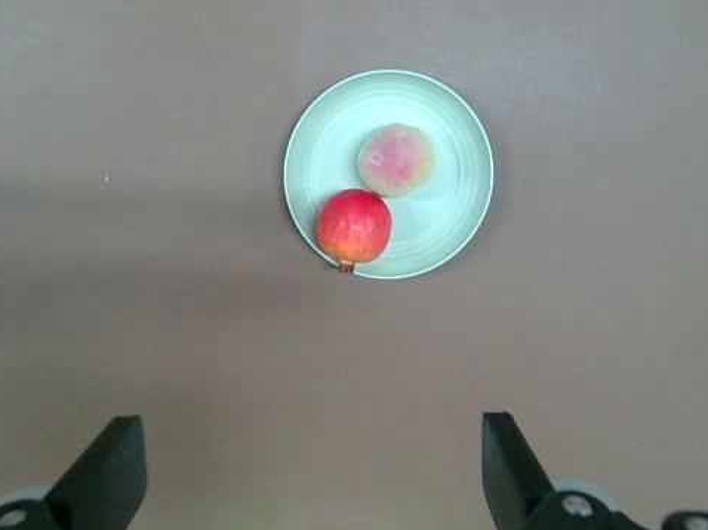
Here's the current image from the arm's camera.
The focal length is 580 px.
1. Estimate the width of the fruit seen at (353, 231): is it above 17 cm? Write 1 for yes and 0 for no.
0
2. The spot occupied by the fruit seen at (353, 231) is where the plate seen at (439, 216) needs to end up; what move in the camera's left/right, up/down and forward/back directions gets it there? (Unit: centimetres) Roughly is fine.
10 left / 1 down / 6 back
